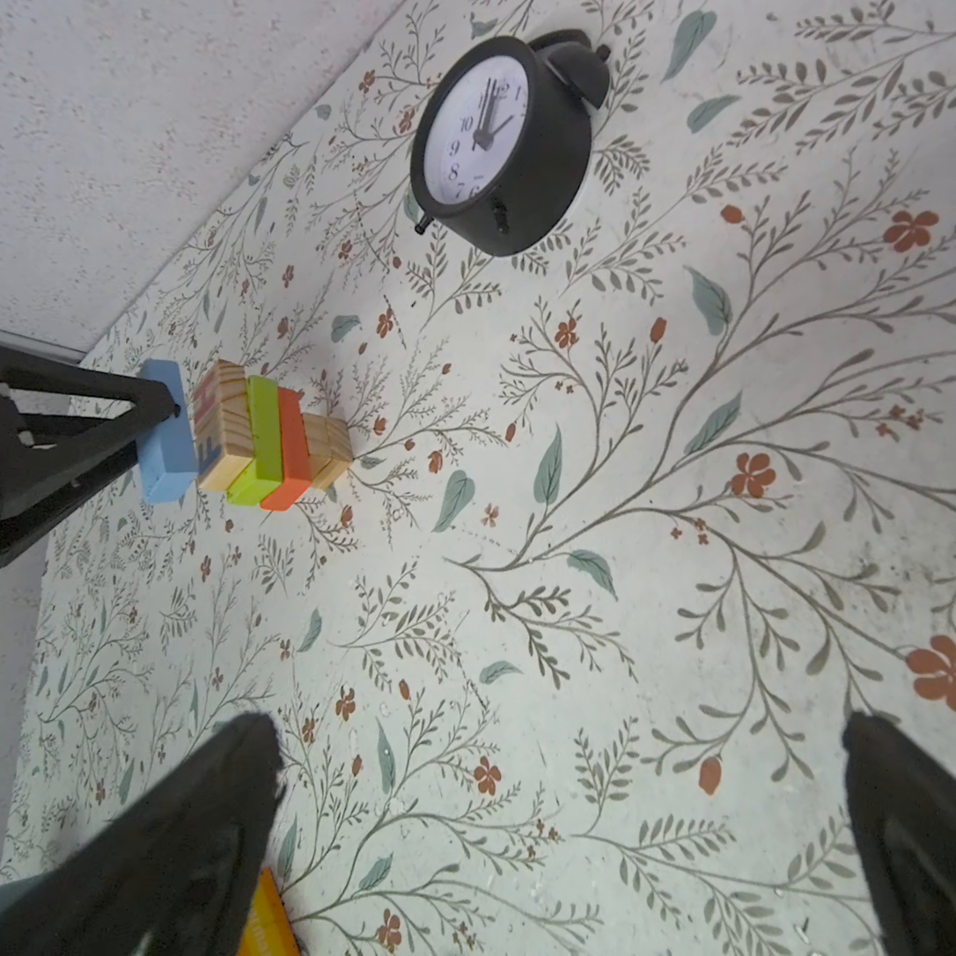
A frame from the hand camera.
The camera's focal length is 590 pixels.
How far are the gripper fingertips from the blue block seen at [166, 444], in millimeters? About 265 millimeters.
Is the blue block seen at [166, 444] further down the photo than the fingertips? No.
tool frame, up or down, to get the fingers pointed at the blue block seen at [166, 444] Down.
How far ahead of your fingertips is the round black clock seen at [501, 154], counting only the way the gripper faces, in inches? About 9.5 inches.
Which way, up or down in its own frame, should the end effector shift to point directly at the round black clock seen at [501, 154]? Up.
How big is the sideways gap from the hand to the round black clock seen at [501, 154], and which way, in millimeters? 26 millimeters left.
